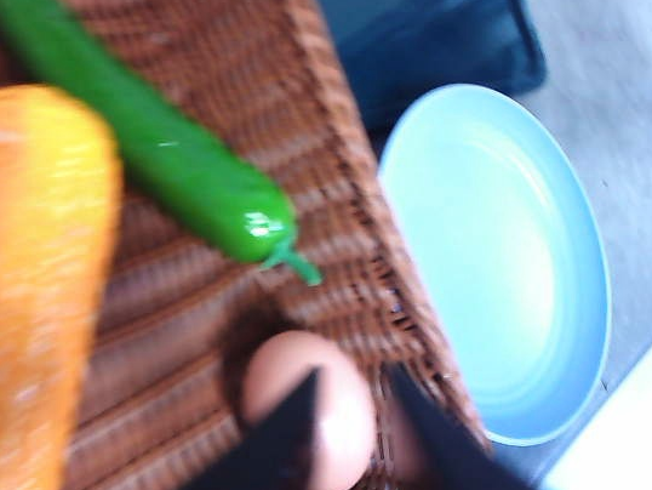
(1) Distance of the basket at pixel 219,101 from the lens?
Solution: 9 inches.
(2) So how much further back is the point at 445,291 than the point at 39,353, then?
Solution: 6 inches.
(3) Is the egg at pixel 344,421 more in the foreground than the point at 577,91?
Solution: Yes.
